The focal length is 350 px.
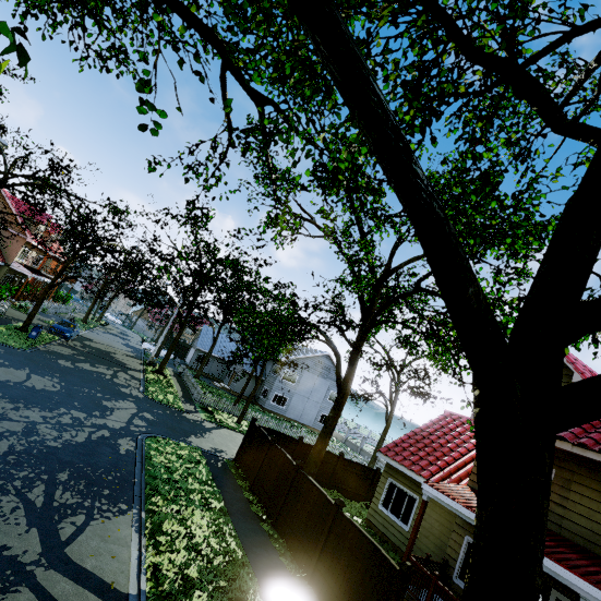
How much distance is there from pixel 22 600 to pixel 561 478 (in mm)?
12736

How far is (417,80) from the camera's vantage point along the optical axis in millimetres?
5994

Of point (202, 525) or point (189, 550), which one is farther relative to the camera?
point (202, 525)

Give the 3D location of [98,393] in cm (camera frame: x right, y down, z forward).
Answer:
(-1078, 498, 1869)

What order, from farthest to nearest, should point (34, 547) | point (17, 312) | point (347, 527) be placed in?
1. point (17, 312)
2. point (347, 527)
3. point (34, 547)

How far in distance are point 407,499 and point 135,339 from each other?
183ft

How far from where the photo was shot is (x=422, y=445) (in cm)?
1618

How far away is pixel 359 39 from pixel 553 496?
509 inches

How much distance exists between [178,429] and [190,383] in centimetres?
1471

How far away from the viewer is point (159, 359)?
4556 cm

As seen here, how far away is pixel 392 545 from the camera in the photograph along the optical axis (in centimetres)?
1441

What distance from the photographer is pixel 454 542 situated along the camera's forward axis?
454 inches

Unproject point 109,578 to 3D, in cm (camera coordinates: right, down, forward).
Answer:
(-371, 542, 676)

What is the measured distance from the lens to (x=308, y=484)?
11.5 metres

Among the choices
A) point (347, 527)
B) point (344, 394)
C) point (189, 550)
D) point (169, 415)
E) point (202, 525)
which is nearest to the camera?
point (189, 550)

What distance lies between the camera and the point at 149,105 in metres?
6.95

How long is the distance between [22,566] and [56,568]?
548 millimetres

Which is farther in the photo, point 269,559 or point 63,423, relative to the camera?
point 63,423

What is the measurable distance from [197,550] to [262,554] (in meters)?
2.14

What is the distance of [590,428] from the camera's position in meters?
10.2

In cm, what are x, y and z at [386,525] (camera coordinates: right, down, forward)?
(377, 982, 1508)

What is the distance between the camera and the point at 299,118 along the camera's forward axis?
8028 millimetres

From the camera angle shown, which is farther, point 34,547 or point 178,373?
point 178,373
